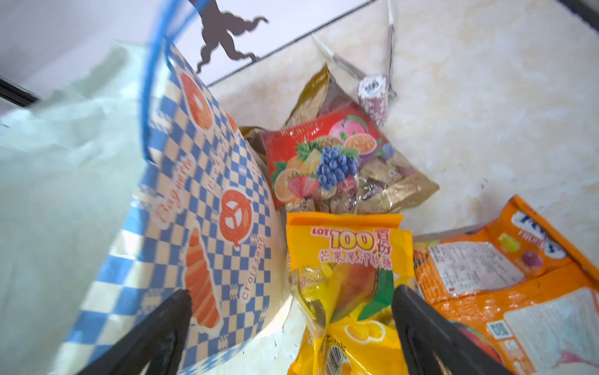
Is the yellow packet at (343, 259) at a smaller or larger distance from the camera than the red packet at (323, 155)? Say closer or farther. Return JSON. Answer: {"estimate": "closer"}
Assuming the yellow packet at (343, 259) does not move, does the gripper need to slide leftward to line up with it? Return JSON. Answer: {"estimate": false}
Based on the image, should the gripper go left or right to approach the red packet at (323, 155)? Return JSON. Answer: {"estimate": "right"}
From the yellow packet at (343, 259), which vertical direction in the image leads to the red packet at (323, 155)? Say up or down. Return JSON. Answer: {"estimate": "up"}
